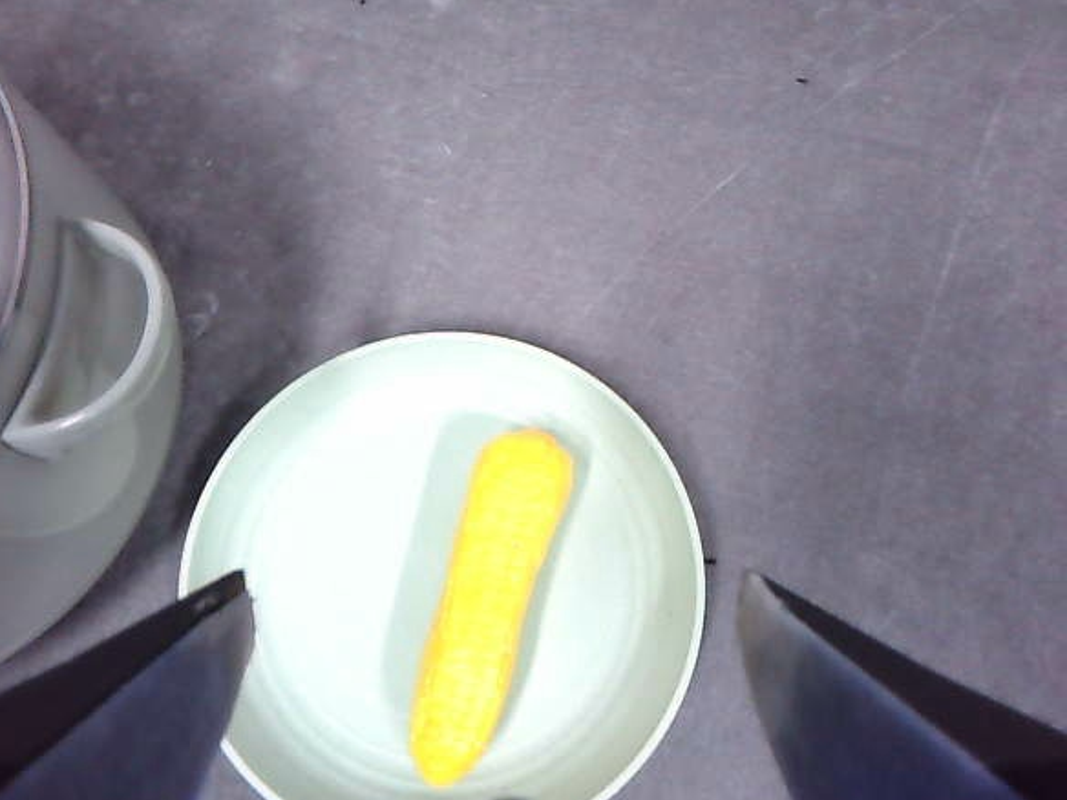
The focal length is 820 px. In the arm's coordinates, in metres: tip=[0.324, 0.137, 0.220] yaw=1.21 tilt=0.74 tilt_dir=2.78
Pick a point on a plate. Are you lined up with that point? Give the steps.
Plate: at (318, 547)
Going straight down, the gripper lands at: (488, 677)
Offset right in the picture: about -0.071 m
Offset up in the picture: about 0.055 m
Picture right, in the arm's axes = (cos(yaw), sin(yaw)) = (cos(1.21), sin(1.21)) = (0.353, 0.936)
Picture up, in the arm's axes = (-sin(yaw), cos(yaw)) = (-0.936, 0.353)
Move = offset right * picture right + offset up * picture up = -0.071 * (0.353, 0.936) + 0.055 * (-0.936, 0.353) = (-0.077, -0.047) m
Goal = tip + move = (0.324, 0.137) + (-0.077, -0.047) = (0.247, 0.090) m
Distance to move = sqrt((-0.077)^2 + (-0.047)^2) = 0.090 m
Lined up (within 0.02 m)? 0.090 >= 0.02, so no
